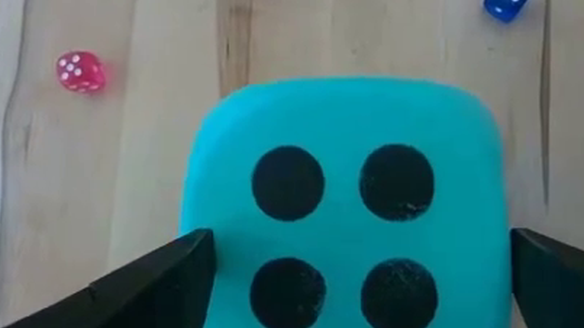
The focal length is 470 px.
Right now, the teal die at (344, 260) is 7 millimetres from the gripper tips.
